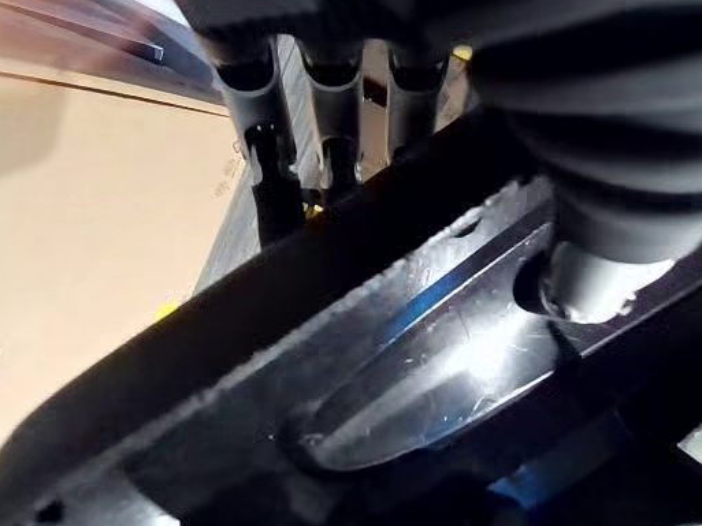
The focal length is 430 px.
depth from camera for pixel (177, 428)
96 millimetres
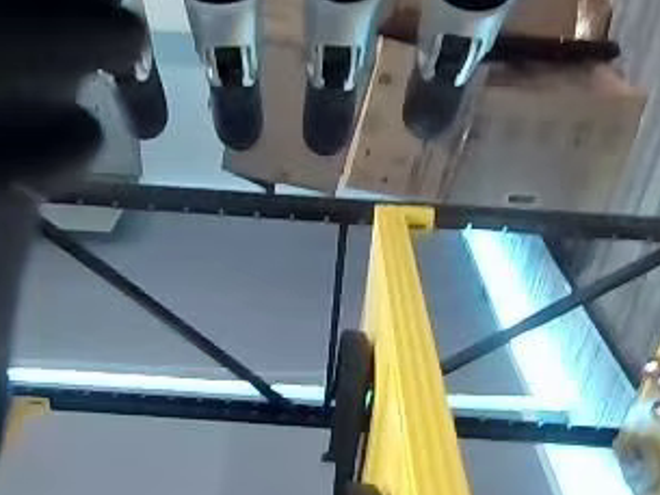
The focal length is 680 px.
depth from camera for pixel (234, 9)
205 millimetres
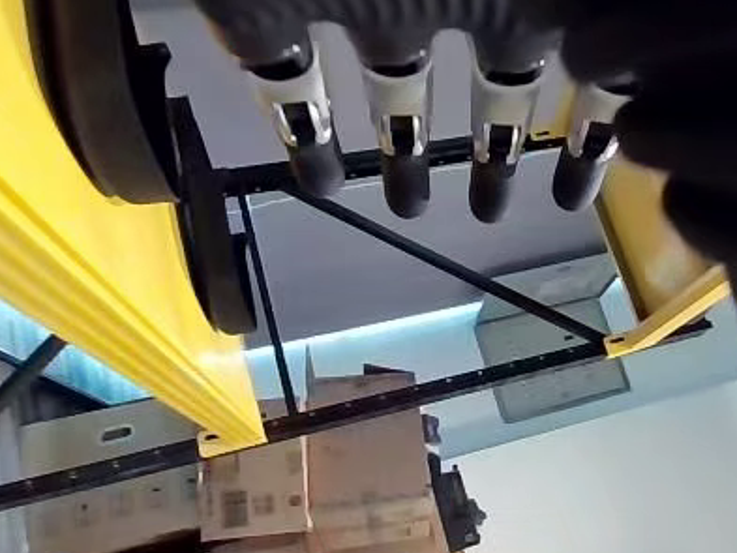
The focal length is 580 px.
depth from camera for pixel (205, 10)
95 millimetres
